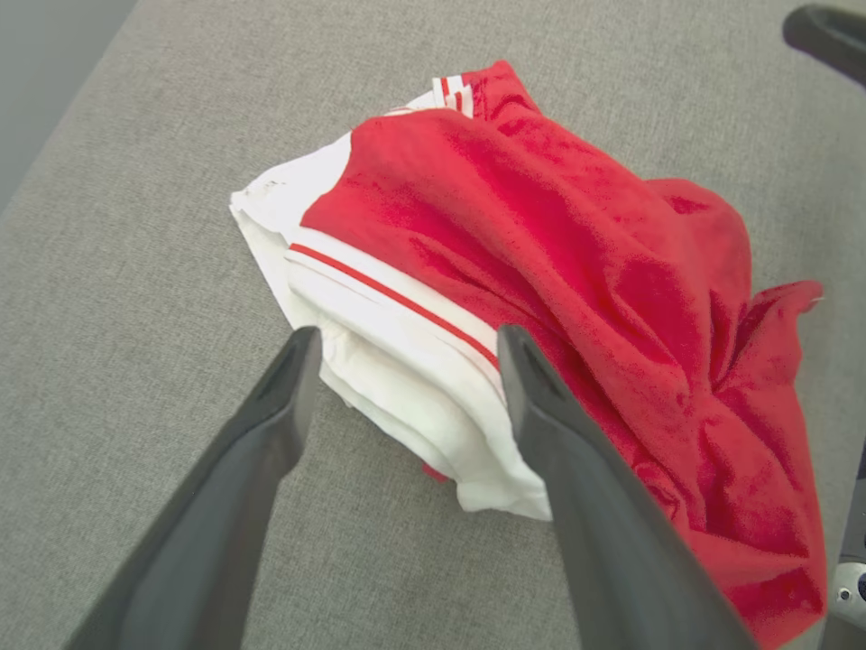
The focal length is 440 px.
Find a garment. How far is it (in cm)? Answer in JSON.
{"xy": [580, 236], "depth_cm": 14.7}
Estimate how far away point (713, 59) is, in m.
0.238
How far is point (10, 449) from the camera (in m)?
0.209
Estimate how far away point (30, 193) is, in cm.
25.8
